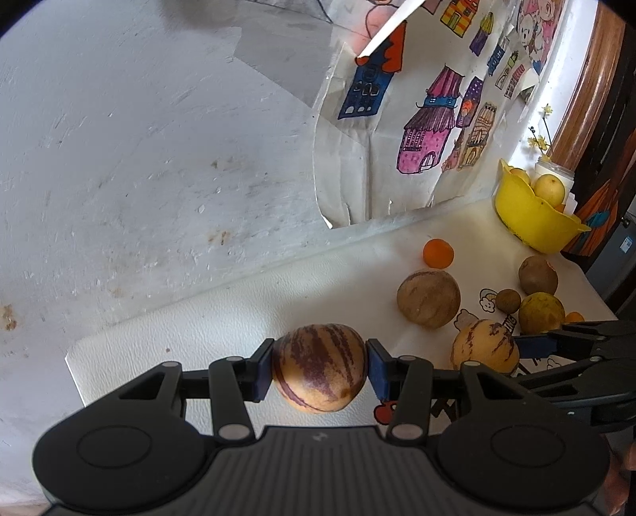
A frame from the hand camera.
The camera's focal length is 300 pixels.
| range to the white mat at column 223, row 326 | 0.171 m. |
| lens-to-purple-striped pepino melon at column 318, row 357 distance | 0.123 m. |
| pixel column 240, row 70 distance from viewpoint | 0.111 m. |
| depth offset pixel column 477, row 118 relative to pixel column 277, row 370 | 0.152 m. |
